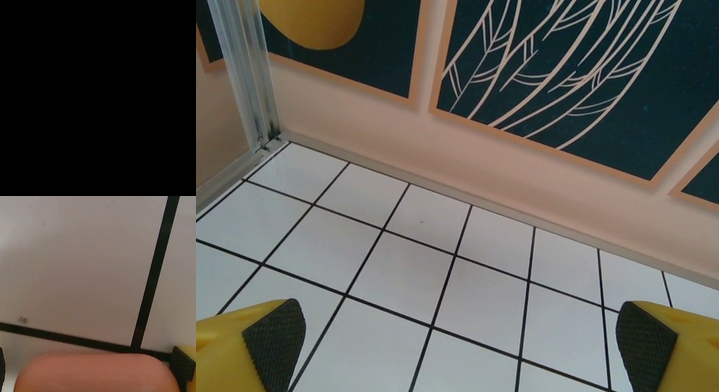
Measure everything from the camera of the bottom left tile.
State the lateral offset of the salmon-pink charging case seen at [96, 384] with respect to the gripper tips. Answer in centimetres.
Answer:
0.3 to the right
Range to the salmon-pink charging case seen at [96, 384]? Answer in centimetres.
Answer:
7.7
